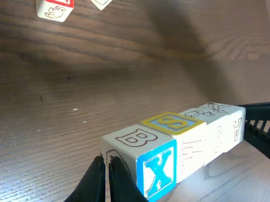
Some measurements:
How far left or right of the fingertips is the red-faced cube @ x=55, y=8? 5.2cm left
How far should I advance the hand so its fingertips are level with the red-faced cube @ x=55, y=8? approx. 13.0cm
